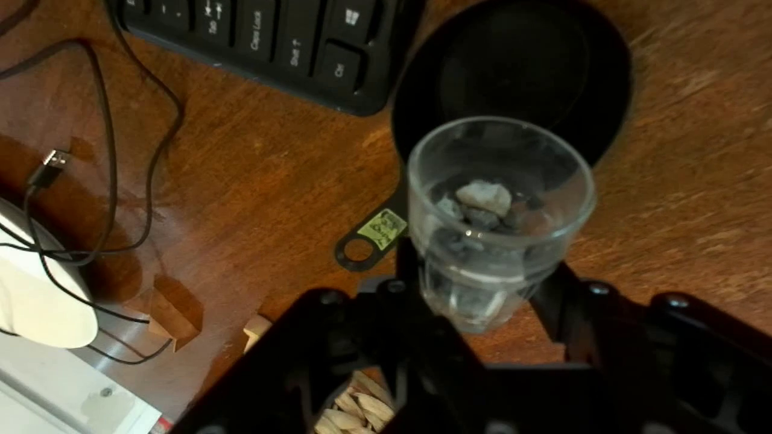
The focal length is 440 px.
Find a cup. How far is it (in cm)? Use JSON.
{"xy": [502, 185], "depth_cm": 15.1}
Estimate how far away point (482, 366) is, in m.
0.087
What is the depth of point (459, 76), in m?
0.199
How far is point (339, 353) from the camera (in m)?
0.116
